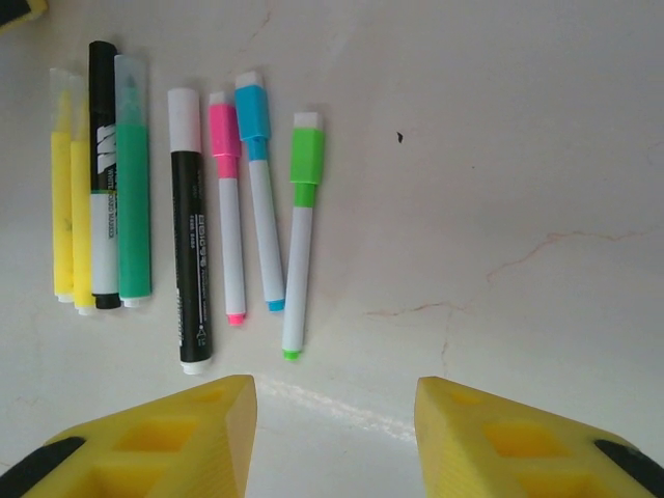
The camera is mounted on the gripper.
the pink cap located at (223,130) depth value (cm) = 19
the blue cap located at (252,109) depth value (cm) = 19
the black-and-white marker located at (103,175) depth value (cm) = 22
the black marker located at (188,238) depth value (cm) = 20
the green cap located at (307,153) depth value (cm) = 18
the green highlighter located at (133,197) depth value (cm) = 22
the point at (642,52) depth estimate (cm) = 15
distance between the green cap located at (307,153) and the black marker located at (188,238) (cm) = 7
